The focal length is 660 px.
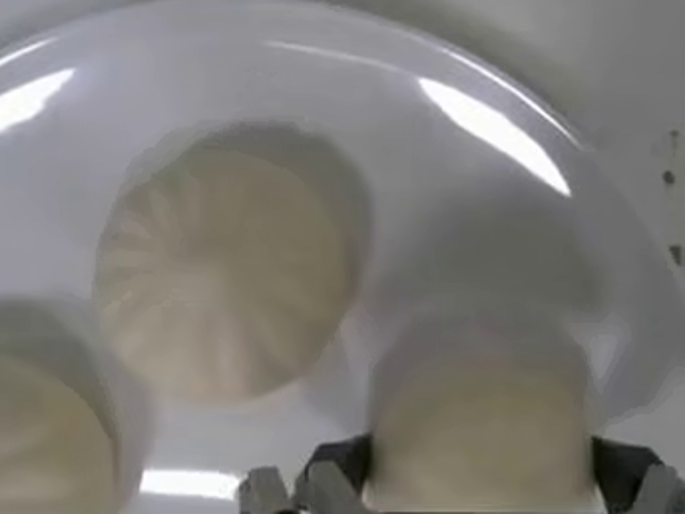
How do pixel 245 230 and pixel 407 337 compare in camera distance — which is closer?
pixel 245 230

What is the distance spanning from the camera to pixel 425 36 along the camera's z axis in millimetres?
229

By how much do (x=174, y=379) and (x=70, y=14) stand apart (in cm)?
13.7

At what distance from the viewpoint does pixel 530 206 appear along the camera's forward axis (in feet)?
0.762

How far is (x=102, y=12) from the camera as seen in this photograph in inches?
9.88

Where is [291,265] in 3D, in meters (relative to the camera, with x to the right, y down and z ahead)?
(-0.015, 0.003, 0.213)

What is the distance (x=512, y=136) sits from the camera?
23.0 cm

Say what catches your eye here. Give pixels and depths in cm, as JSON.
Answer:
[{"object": "plate", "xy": [602, 188], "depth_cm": 22.7}]

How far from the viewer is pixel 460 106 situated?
23.1 centimetres

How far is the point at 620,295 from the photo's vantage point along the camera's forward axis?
0.228 m

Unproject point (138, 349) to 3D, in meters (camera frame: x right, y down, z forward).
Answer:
(-0.061, 0.029, 0.211)

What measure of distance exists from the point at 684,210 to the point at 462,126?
92 mm

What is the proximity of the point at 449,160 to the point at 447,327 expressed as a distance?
0.060m

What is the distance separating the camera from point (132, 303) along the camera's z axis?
0.693 ft

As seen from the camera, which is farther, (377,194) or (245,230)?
(377,194)

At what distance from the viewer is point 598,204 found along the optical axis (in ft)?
0.748

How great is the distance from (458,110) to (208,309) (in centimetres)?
10.8
